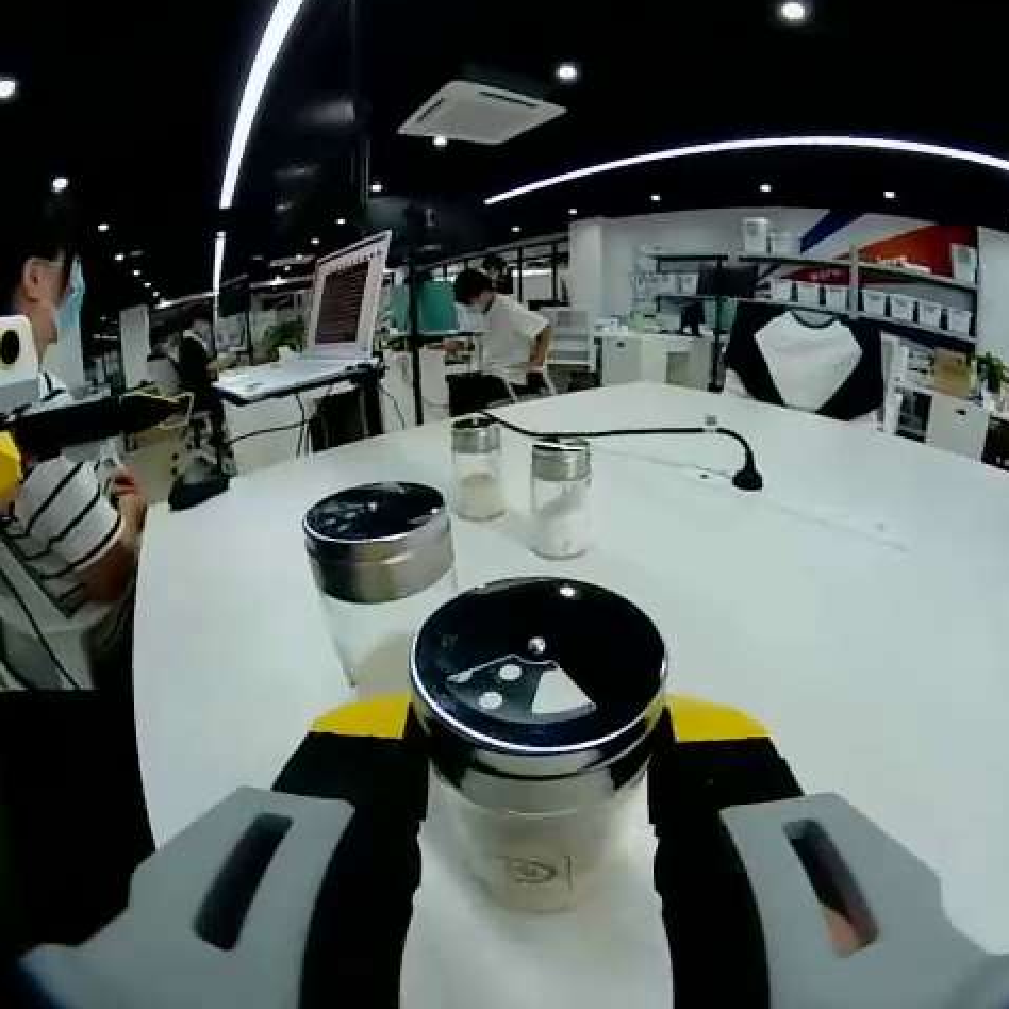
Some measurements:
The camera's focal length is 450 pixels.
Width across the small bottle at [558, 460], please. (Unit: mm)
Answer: 41
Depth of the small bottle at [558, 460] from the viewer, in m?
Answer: 0.322
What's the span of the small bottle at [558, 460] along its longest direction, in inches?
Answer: 3.5
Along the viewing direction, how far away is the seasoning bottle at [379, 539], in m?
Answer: 0.131
